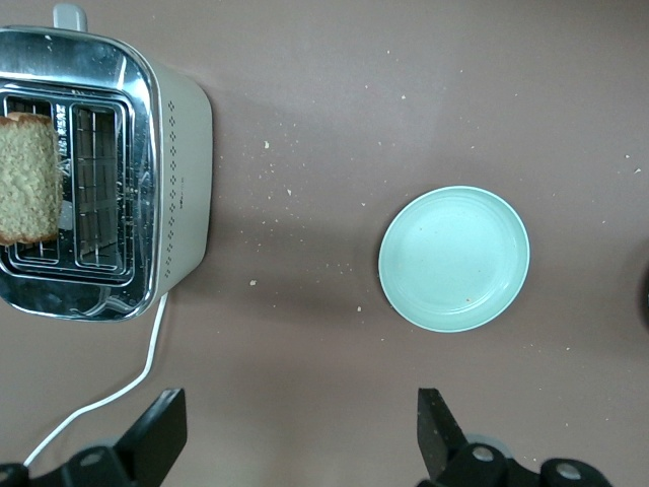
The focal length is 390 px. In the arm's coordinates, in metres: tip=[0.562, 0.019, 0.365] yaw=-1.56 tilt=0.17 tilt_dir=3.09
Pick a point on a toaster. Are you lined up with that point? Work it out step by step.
Toaster: pixel (183, 183)
Going straight down, the gripper lands at: (322, 224)
Error right in the image ≈ -0.134 m
Error up in the image ≈ 0.068 m
Image right, in the arm's axes = (cos(yaw), sin(yaw)) = (cos(-1.56), sin(-1.56)) = (0.011, -1.000)
Image up, in the arm's axes = (-sin(yaw), cos(yaw)) = (1.000, 0.011)
Move = error right × image right + error up × image up = -0.134 × (0.011, -1.000) + 0.068 × (1.000, 0.011) = (0.067, 0.135) m
New position = tip + move = (0.562, 0.019) + (0.067, 0.135) = (0.629, 0.154) m
Length of the move = √(0.067² + 0.135²) = 0.151 m
Lined up (within 0.02 m)? 0.151 ≥ 0.02, so no
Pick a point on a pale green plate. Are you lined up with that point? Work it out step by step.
Pale green plate: pixel (454, 258)
Going straight down, the gripper lands at: (322, 224)
Error right in the image ≈ 0.177 m
Error up in the image ≈ -0.049 m
Image right, in the arm's axes = (cos(yaw), sin(yaw)) = (cos(-1.56), sin(-1.56)) = (0.011, -1.000)
Image up, in the arm's axes = (-sin(yaw), cos(yaw)) = (1.000, 0.011)
Move = error right × image right + error up × image up = 0.177 × (0.011, -1.000) + (-0.049) × (1.000, 0.011) = (-0.047, -0.178) m
New position = tip + move = (0.562, 0.019) + (-0.047, -0.178) = (0.515, -0.159) m
Length of the move = √((-0.047)² + (-0.178)²) = 0.184 m
Lined up (within 0.02 m)? 0.184 ≥ 0.02, so no
